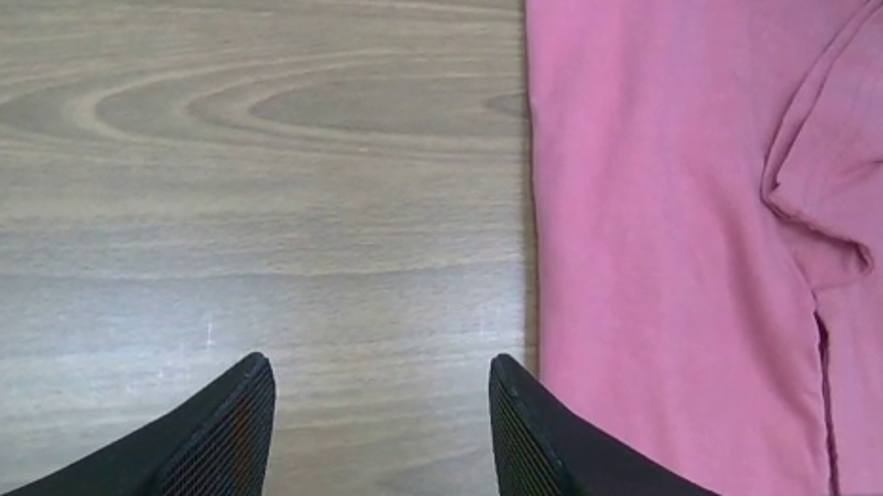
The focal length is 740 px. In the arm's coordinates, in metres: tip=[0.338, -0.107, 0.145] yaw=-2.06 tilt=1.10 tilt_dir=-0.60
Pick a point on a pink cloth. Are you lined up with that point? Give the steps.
Pink cloth: pixel (772, 158)
Going straight down, the gripper lands at: (321, 404)
Offset right in the image ≈ 0.191 m
Offset up in the image ≈ 0.105 m
Image right, in the arm's axes = (cos(yaw), sin(yaw)) = (cos(-2.06), sin(-2.06)) = (-0.470, -0.883)
Image up, in the arm's axes = (-sin(yaw), cos(yaw)) = (0.883, -0.470)
Move = offset right × image right + offset up × image up = 0.191 × (-0.470, -0.883) + 0.105 × (0.883, -0.470) = (0.003, -0.218) m
New position = tip + move = (0.338, -0.107) + (0.003, -0.218) = (0.341, -0.325) m
Distance to move = √(0.003² + (-0.218)²) = 0.218 m
Lined up (within 0.02 m)? 0.218 ≥ 0.02, so no
